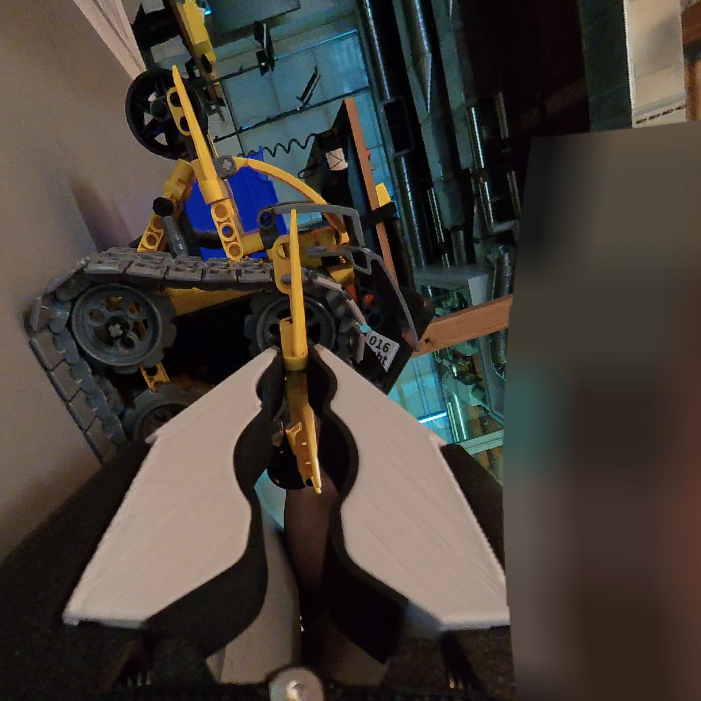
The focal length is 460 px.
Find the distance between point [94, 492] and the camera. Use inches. Around 3 in
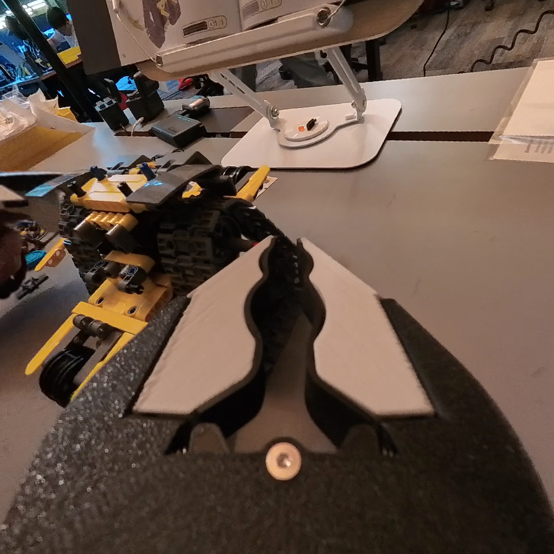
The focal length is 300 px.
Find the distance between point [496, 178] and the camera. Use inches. Around 10 in
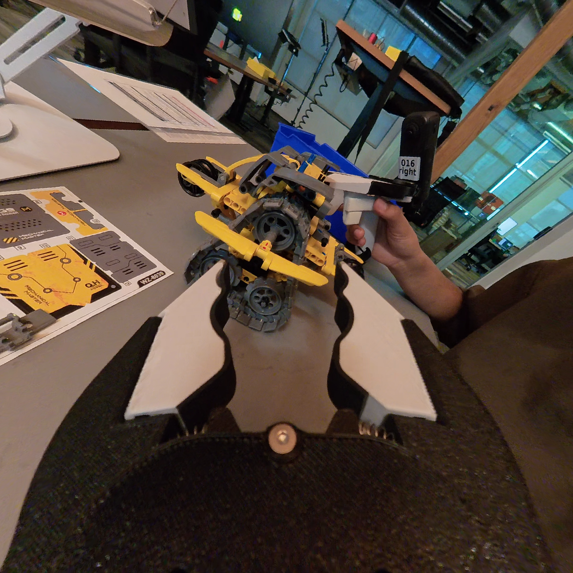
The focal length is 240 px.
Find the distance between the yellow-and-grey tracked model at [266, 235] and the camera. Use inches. Around 7 in
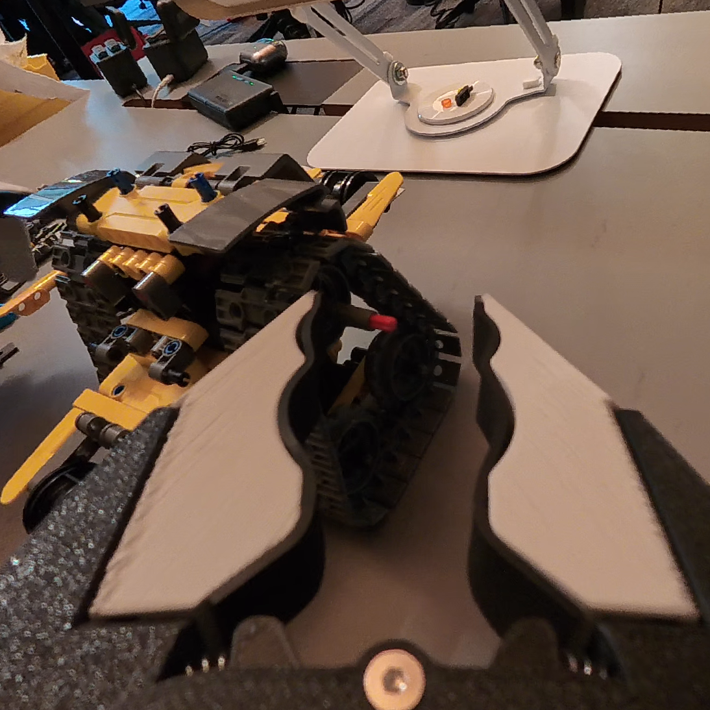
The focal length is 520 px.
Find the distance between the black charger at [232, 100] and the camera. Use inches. Around 21 in
